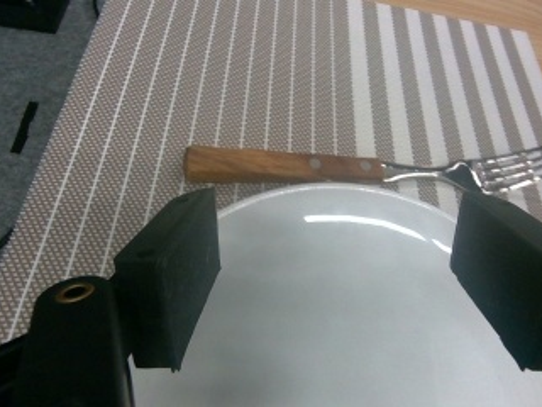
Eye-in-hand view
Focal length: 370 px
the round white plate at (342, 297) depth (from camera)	6.3 in.
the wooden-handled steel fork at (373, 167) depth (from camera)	7.5 in.
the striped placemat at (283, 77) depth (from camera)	8.7 in.
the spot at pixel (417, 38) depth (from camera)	10.0 in.
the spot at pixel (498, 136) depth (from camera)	8.7 in.
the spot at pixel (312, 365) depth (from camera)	5.8 in.
